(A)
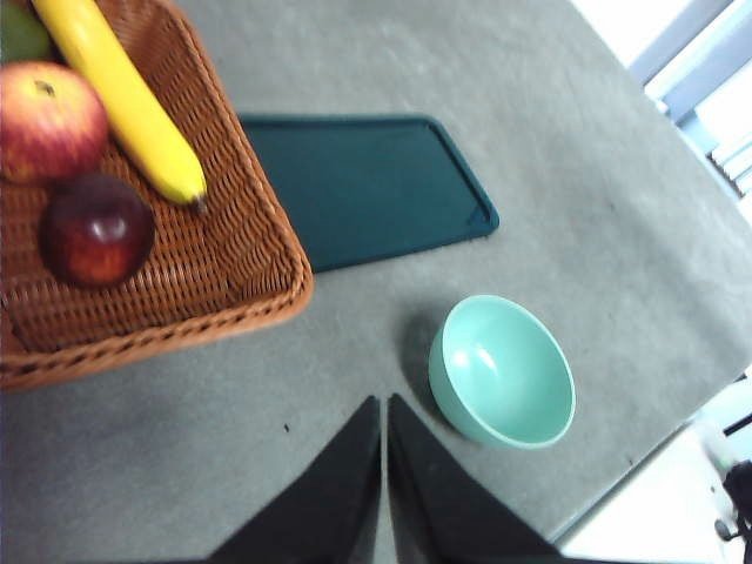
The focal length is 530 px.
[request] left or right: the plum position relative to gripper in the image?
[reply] left
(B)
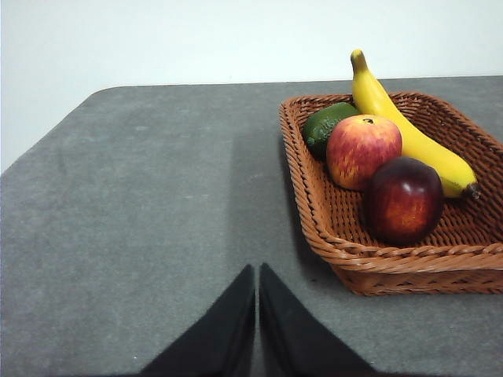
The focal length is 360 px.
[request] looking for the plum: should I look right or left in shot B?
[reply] right
